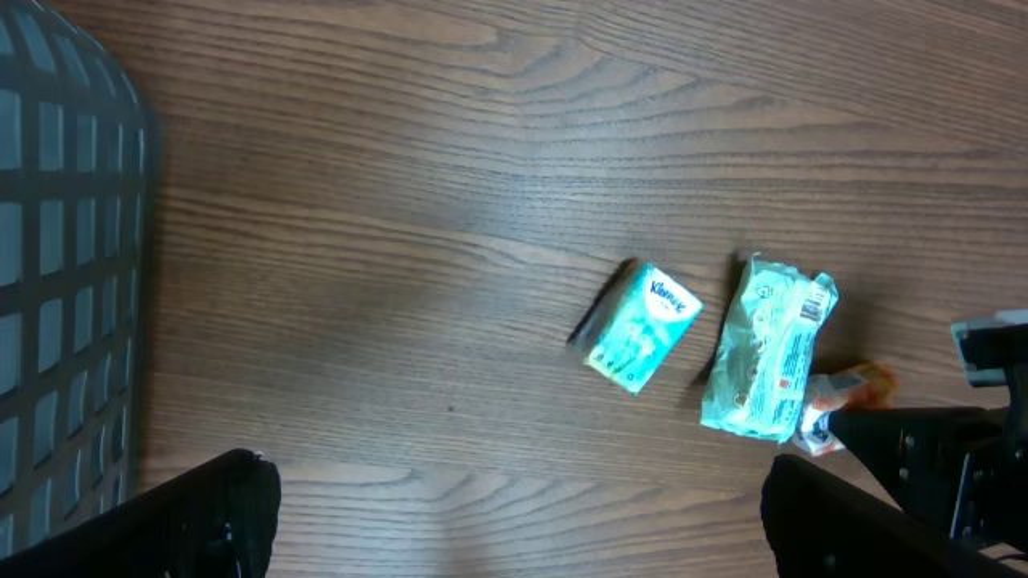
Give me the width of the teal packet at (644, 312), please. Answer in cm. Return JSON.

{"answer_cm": 7.2}

